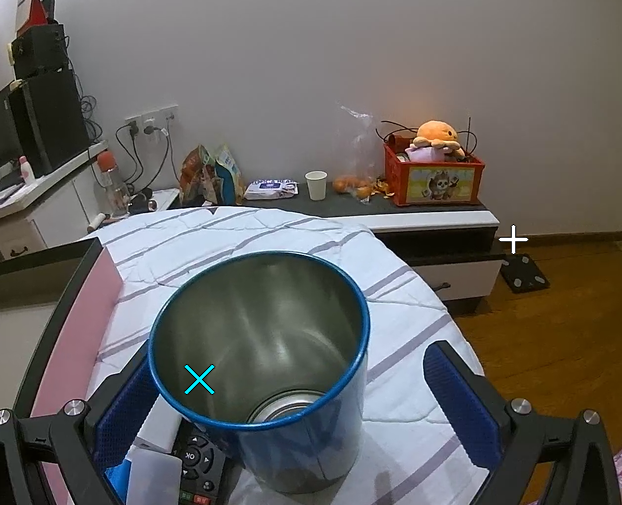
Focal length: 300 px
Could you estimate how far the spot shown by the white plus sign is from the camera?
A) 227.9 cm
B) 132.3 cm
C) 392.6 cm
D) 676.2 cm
B
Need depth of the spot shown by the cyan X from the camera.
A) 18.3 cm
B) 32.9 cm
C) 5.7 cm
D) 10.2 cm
D
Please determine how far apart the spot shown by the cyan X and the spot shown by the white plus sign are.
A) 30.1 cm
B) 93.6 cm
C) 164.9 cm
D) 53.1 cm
C
